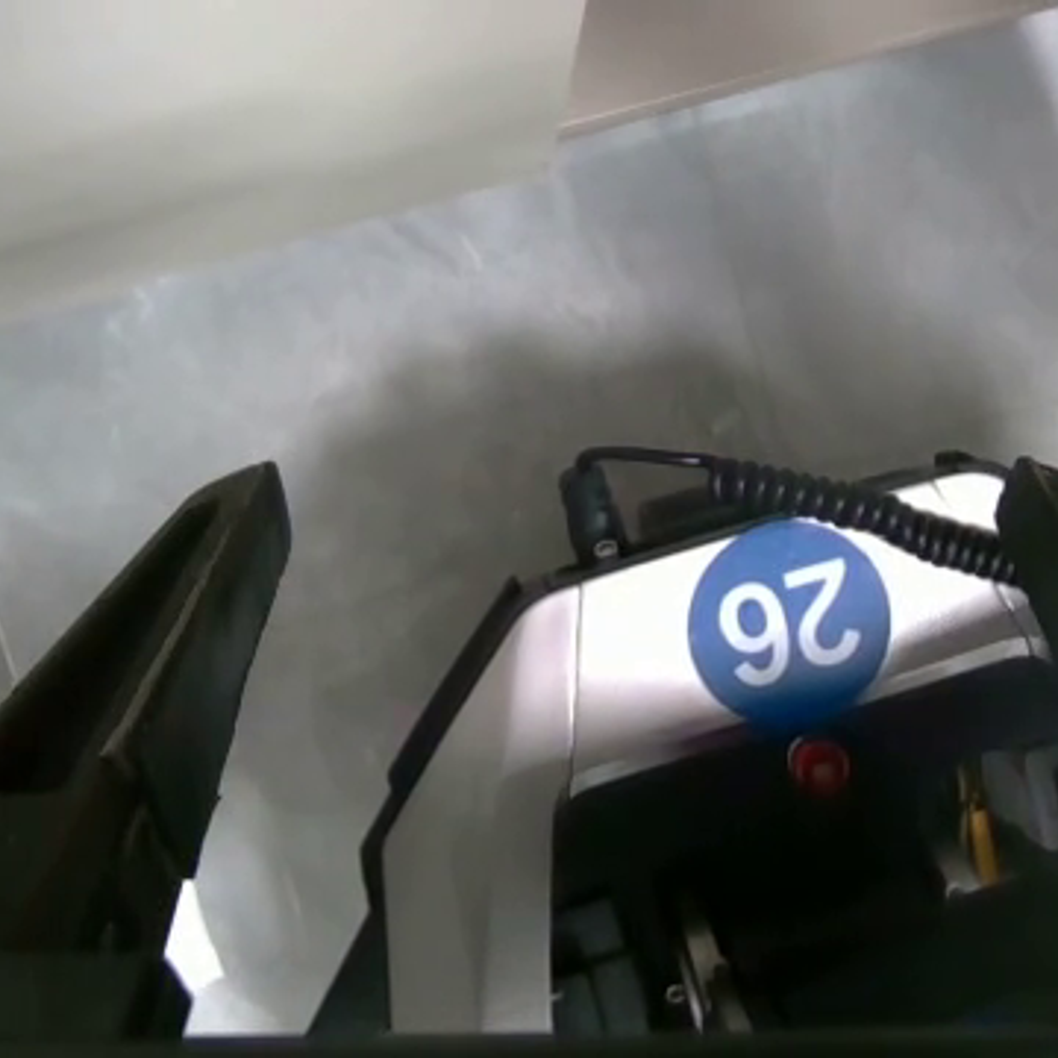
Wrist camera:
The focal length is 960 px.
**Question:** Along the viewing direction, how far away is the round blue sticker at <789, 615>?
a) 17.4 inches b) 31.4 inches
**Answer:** a

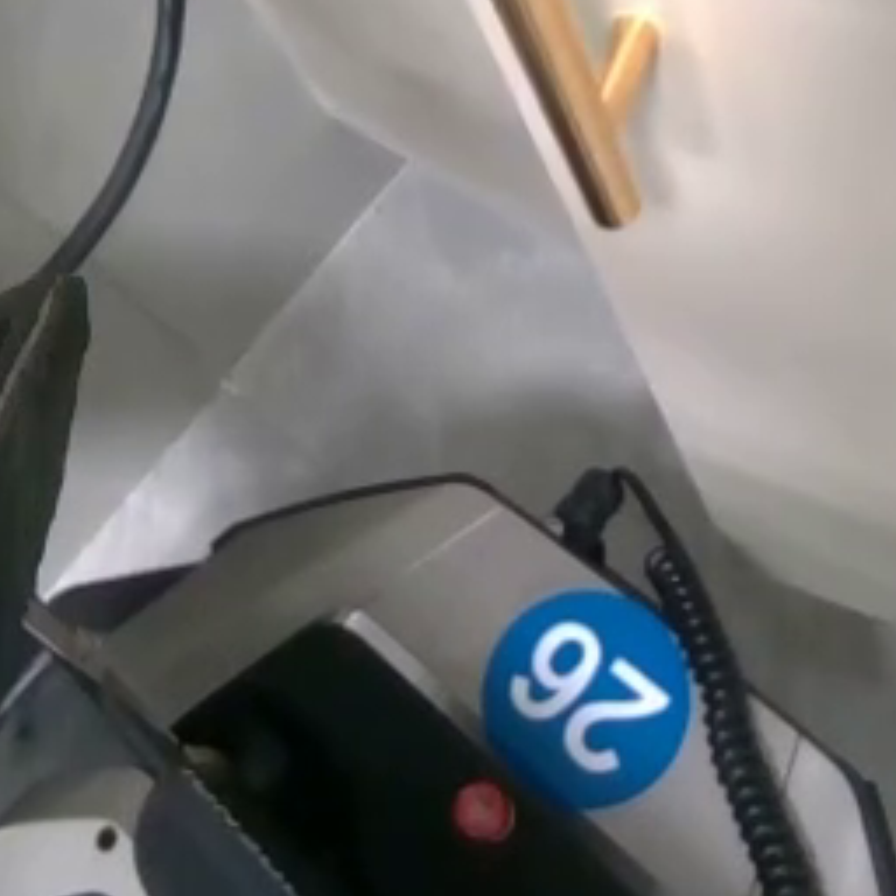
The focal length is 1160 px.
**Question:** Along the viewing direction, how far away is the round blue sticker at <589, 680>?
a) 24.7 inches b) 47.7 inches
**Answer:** a

